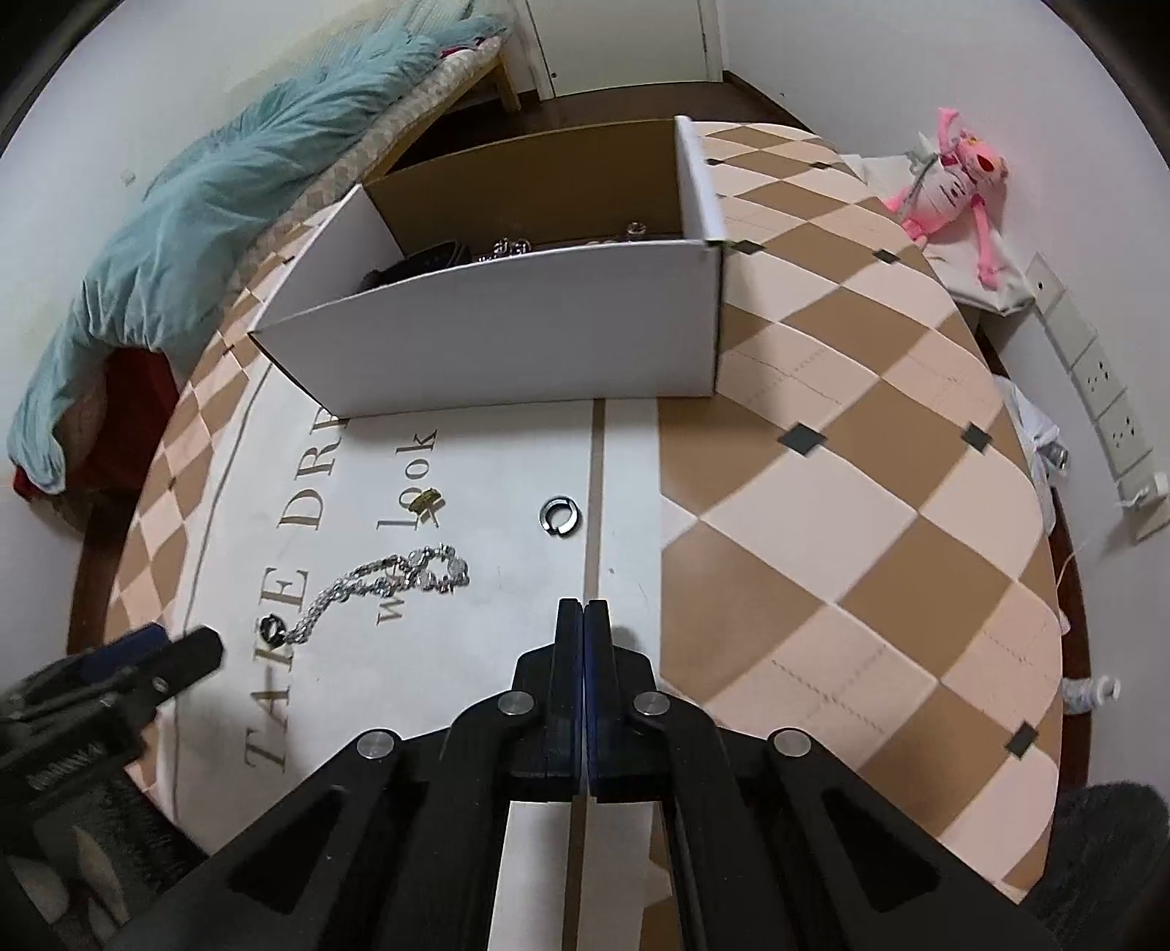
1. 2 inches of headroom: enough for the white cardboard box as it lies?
no
